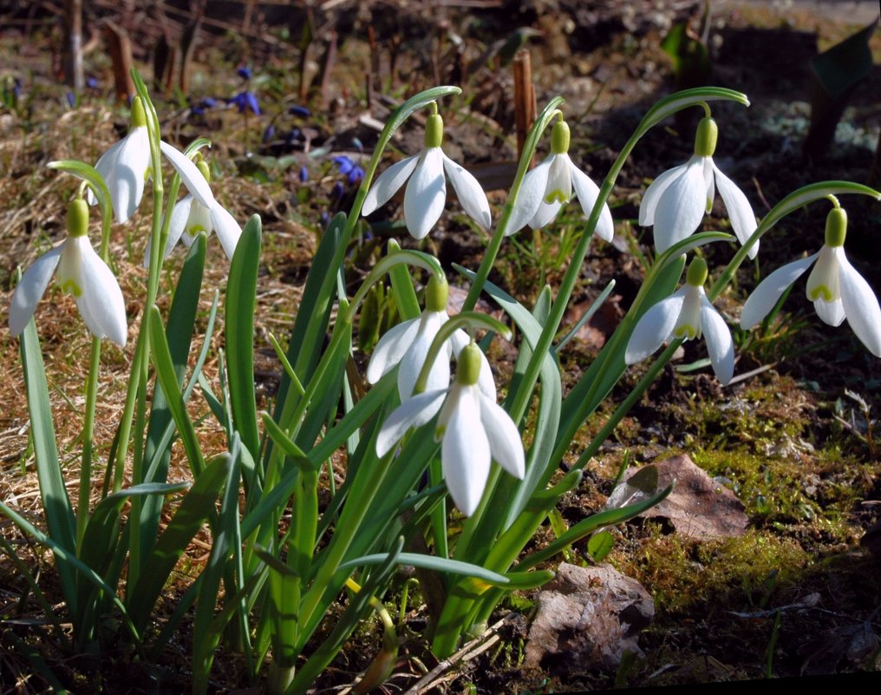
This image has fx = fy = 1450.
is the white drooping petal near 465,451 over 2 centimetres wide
nope
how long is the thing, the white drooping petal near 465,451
Best guess, 2.3 centimetres.
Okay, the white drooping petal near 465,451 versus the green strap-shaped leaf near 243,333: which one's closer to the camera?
the white drooping petal
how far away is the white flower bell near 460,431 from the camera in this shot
Estimated at 25.9 centimetres.
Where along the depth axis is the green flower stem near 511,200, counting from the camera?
About 31.4 centimetres.
